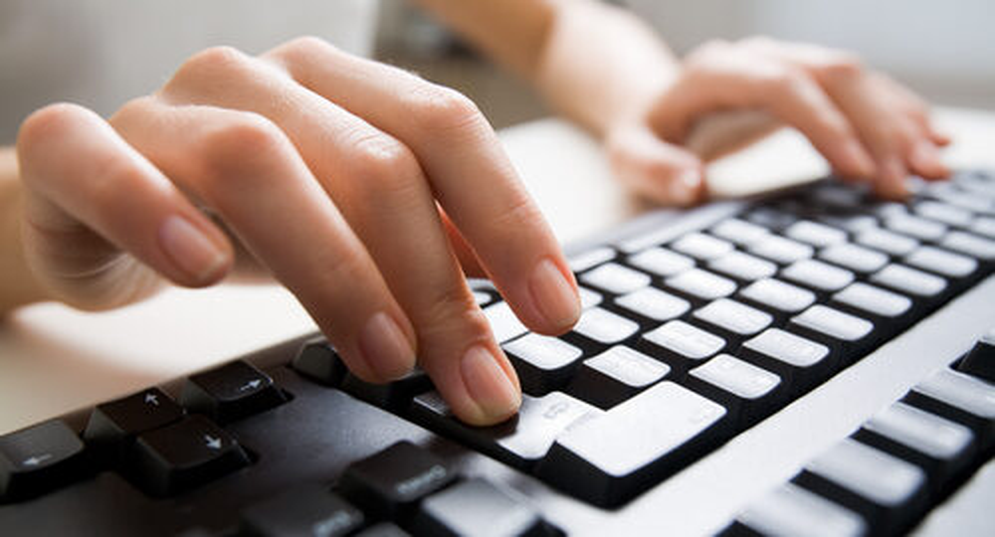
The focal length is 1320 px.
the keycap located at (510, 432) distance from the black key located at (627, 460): 2.2 cm
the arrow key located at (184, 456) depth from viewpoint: 20.1 cm
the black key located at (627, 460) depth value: 20.5 cm
